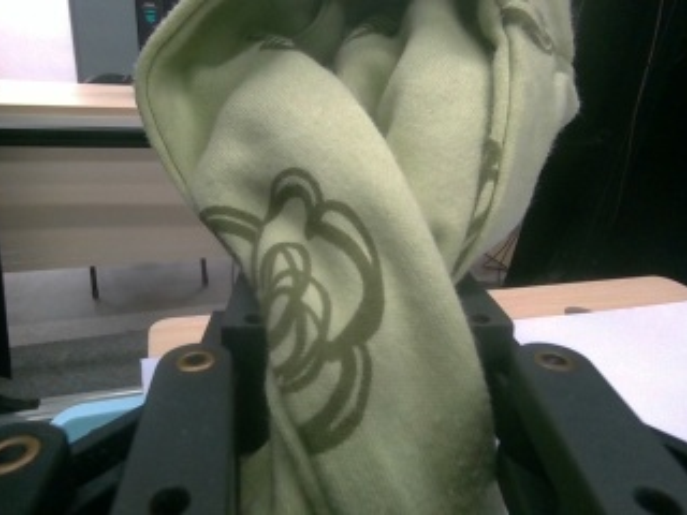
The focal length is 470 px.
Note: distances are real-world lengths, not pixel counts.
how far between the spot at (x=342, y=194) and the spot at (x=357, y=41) 1.4 in
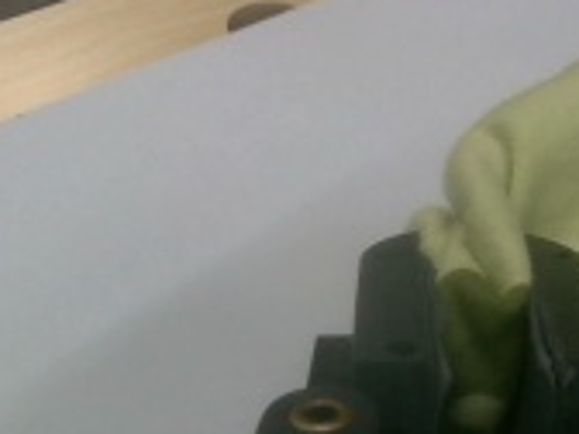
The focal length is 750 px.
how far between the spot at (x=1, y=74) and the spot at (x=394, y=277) 13.6 in
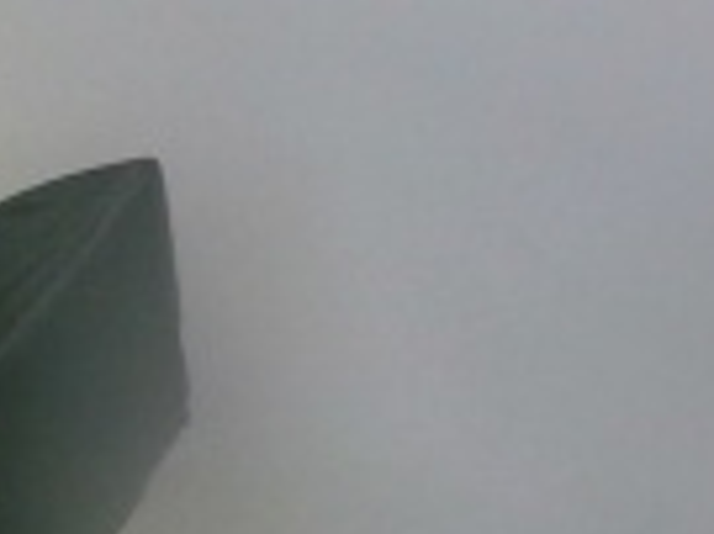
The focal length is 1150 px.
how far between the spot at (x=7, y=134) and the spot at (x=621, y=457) 7.1 in
